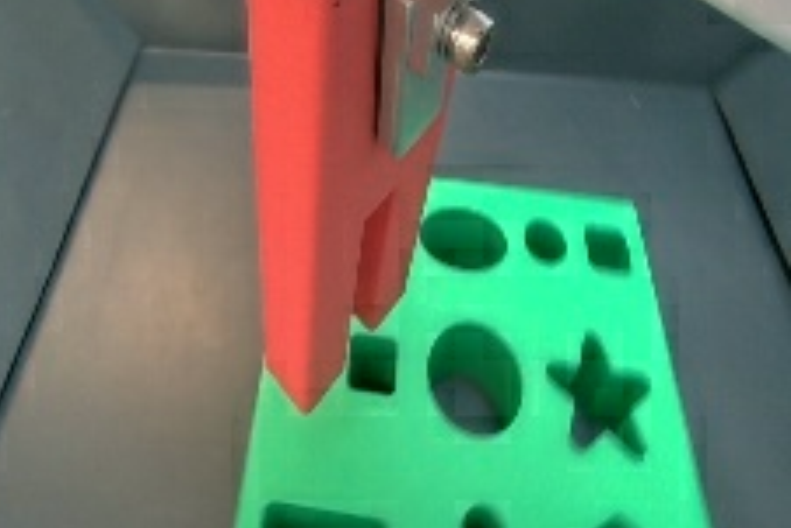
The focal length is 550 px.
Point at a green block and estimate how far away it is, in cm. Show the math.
Location: (512, 431)
Endpoints: (257, 410), (680, 410)
Span in pixels = 680 − 257 = 423 px
True span ≈ 22.7 cm
Depth = focal length × true span / span in pixels = 550 × 22.7 / 423 = 29.5 cm
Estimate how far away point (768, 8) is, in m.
0.061
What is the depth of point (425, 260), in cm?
34.0
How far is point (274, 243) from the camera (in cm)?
16.1
